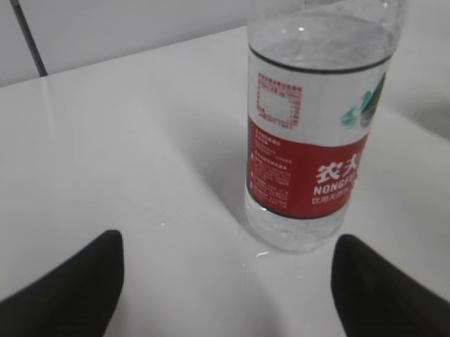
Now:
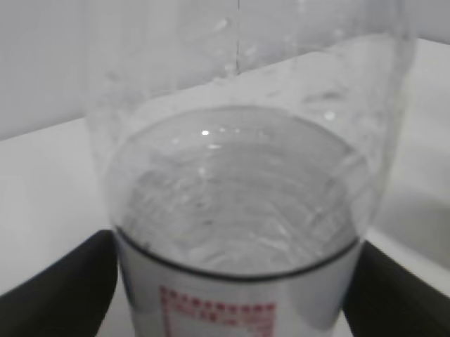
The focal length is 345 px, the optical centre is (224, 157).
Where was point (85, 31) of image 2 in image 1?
out of view
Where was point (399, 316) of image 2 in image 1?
on the gripper
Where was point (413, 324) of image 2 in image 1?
on the gripper
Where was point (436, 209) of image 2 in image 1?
out of view
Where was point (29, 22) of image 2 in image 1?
out of view
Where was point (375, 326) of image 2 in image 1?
on the gripper
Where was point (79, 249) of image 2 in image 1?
on the gripper
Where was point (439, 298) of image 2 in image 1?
on the gripper
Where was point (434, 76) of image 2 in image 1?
out of view
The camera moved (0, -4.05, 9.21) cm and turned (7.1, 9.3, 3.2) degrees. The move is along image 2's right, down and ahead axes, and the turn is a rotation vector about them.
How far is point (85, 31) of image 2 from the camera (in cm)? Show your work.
Same point in image 1: out of view, so can't triangulate
Depth by eye ≈ 34.1 cm
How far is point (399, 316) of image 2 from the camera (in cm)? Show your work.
Same point in image 1: it moves with the camera, so can't triangulate
Depth by eye ≈ 8.4 cm
